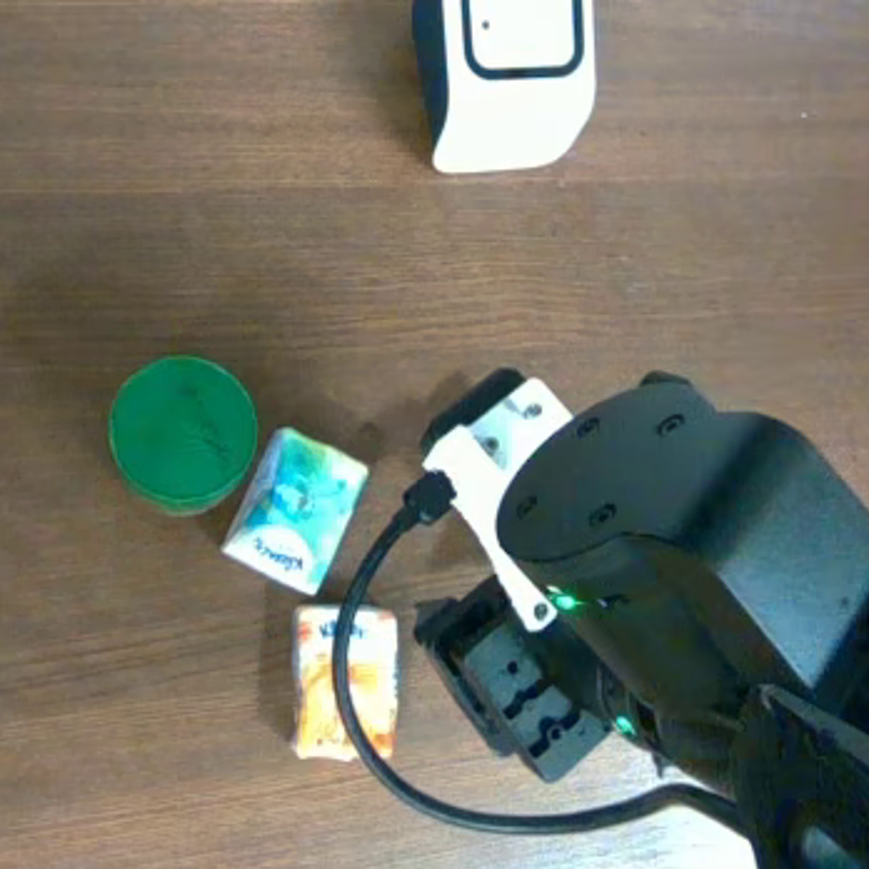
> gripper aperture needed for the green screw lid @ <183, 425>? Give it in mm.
63 mm
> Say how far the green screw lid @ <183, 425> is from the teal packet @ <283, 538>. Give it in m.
0.086 m
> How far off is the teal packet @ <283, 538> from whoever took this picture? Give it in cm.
41.3 cm
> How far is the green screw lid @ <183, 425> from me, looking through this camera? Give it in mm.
362 mm
